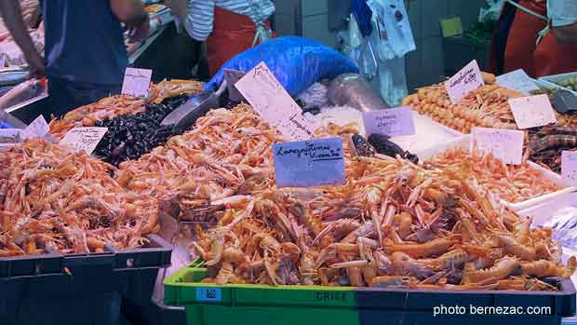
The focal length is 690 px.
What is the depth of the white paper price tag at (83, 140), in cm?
319.5
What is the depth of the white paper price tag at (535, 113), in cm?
324.6
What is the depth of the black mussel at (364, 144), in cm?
266.8
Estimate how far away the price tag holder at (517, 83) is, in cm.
398.5
